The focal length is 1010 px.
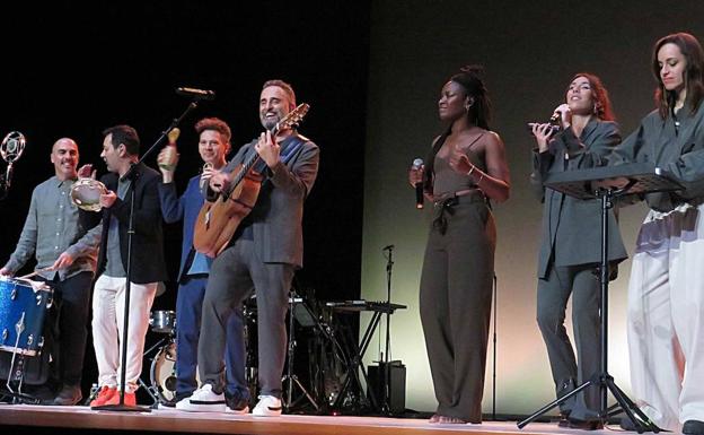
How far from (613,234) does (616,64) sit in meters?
3.72

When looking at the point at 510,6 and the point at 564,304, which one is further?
the point at 510,6

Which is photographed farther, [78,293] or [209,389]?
[78,293]

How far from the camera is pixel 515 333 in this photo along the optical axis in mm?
8008

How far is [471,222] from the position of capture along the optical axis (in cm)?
449

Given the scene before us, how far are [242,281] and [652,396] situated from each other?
203cm

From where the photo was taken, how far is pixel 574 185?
3.84 m

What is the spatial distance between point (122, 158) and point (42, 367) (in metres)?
1.37

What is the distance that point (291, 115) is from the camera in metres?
4.87

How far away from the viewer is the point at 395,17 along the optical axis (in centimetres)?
866

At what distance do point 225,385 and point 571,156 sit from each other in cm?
208

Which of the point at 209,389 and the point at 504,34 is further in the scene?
the point at 504,34

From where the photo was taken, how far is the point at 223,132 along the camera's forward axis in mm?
6043

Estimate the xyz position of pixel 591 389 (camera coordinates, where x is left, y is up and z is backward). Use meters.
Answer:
(-1.03, -0.74, -4.37)

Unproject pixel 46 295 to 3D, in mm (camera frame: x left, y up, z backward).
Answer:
(1873, -478, -6215)

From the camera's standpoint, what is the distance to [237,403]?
5.09 m

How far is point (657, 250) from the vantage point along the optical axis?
3.92 meters

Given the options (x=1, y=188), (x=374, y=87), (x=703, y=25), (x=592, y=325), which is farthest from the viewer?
(x=374, y=87)

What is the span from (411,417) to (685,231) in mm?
3945

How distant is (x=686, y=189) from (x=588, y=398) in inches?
43.5

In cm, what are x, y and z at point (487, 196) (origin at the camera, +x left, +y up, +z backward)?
(-61, 10, -454)

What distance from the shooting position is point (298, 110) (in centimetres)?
487

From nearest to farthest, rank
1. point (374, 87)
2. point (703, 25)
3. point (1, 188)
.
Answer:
point (1, 188) → point (703, 25) → point (374, 87)
